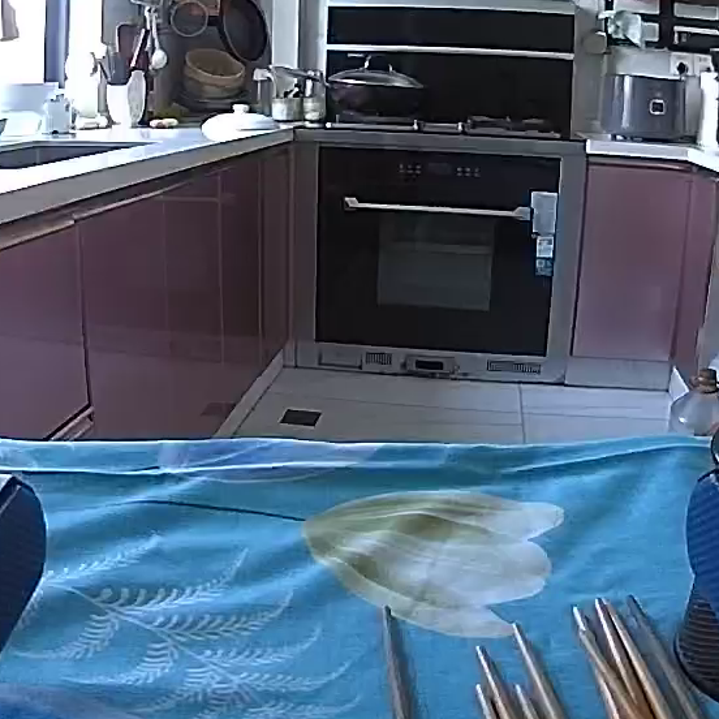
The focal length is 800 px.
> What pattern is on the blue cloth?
a pale flower and fern-like leaves
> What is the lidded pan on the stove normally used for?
cooking food
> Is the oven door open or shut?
The oven door is shut.
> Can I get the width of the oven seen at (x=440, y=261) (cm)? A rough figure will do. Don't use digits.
Ninety-one centimetres
